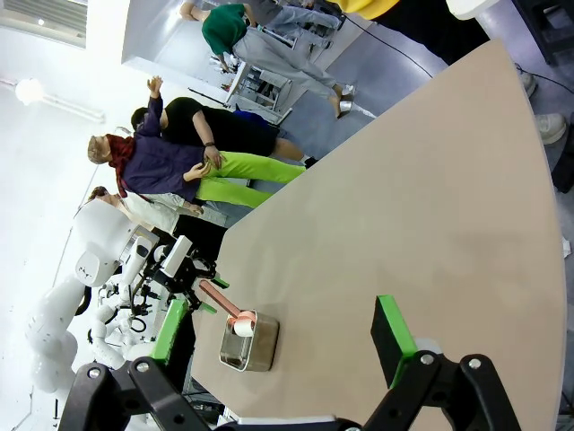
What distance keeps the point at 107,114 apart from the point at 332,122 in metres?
3.580

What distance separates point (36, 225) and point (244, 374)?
476.0cm

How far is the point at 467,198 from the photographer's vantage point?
332 mm

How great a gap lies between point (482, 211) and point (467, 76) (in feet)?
0.695

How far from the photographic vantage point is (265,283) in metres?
0.758

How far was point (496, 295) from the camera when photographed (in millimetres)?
260

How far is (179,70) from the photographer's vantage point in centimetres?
397.8

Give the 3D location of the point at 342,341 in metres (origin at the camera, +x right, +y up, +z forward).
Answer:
(0.078, -0.172, 0.441)

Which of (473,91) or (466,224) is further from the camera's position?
(473,91)

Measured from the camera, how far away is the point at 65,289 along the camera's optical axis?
657mm

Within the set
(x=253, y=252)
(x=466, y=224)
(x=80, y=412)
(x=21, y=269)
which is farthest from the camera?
(x=21, y=269)

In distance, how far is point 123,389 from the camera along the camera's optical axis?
0.087m

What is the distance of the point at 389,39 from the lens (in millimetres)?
2236

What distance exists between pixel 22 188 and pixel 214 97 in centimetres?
321.6

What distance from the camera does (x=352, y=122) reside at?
7.744 ft

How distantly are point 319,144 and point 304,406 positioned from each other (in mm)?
2543

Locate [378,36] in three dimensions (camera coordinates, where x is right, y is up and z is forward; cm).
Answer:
(78.6, 161.2, 244.1)

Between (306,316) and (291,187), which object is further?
(291,187)

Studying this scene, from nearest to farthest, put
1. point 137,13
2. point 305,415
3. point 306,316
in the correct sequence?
point 305,415
point 306,316
point 137,13

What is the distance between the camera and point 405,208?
423 millimetres

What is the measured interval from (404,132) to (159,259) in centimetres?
48.5

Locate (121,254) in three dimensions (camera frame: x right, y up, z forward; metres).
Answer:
(-0.324, -0.064, 0.575)

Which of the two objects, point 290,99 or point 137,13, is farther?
point 290,99
